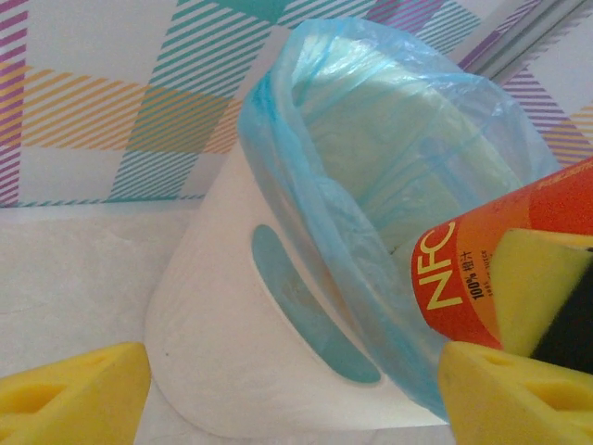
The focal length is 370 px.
1. For pixel (536,97) and pixel (62,29), how much farther from the camera is the first? No need to be exact.
roughly 23 cm
2. What's the depth to pixel (417,380)? No need to be exact.
roughly 13 cm
3. Need depth of pixel (260,264) from the camera. No need to be exact.
roughly 18 cm
